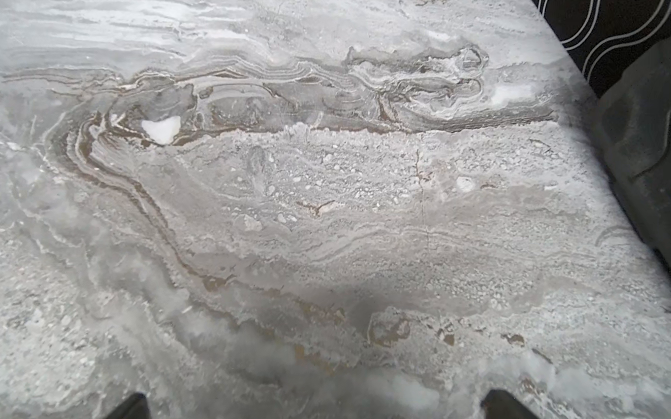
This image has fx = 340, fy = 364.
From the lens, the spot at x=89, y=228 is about 6.5 inches away.
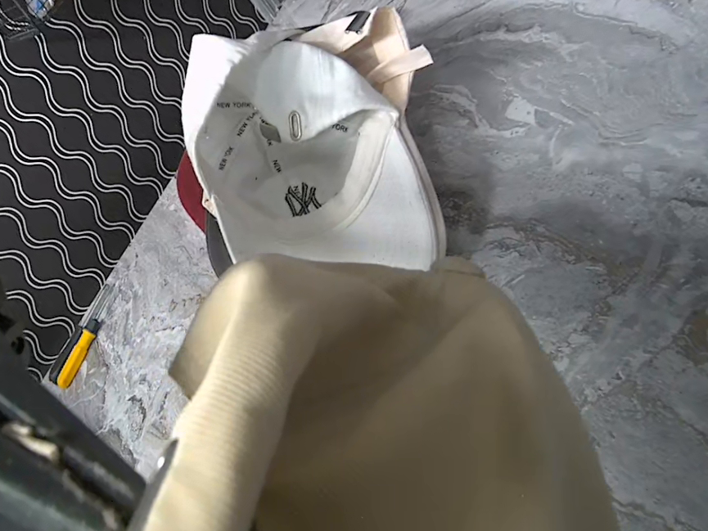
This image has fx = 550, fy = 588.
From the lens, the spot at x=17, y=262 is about 27.3 inches away.
